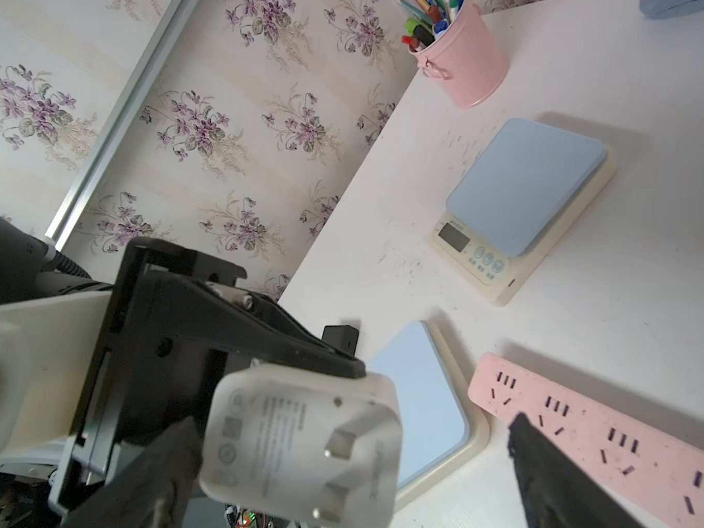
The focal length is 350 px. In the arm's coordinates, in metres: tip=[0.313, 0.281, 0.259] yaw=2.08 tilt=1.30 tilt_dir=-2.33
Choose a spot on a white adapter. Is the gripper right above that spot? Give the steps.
White adapter: pixel (304, 449)
Spot straight below the gripper: (357, 447)
Gap right in the picture ≈ -0.012 m
Gap up in the picture ≈ 0.000 m
Picture right, in the arm's axes = (cos(yaw), sin(yaw)) = (cos(2.08), sin(2.08)) = (-0.487, 0.873)
Picture up, in the arm's axes = (-sin(yaw), cos(yaw)) = (-0.873, -0.487)
Move = gap right · picture right + gap up · picture up = -0.012 · (-0.487, 0.873) + 0.000 · (-0.873, -0.487) = (0.006, -0.010) m
Target = tip + move = (0.313, 0.281) + (0.006, -0.010) = (0.319, 0.271) m
Length of the move = √(0.006² + (-0.010)²) = 0.012 m
Lined up (within 0.02 m)? 0.012 < 0.02, so yes
